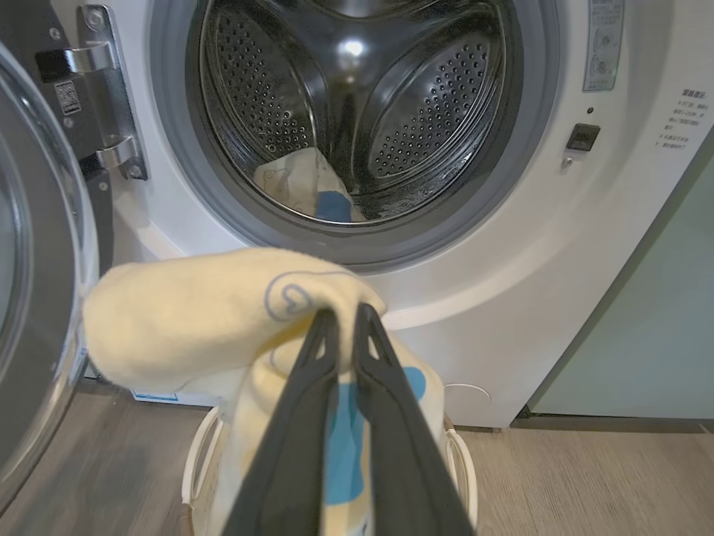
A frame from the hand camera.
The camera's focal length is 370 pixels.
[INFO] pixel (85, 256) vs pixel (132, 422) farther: Pixel (132, 422).
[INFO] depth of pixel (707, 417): 23.1 inches.
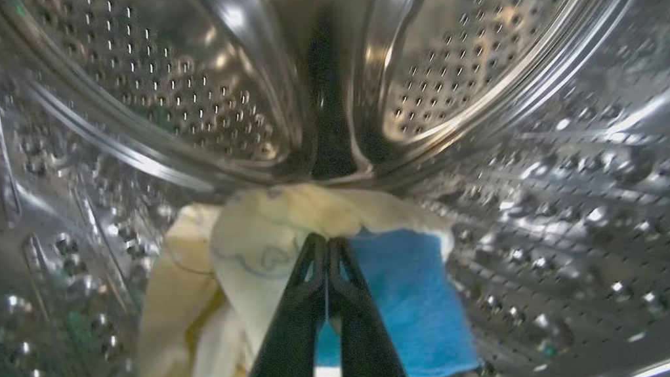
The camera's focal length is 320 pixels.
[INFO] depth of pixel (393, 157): 11.9 inches.
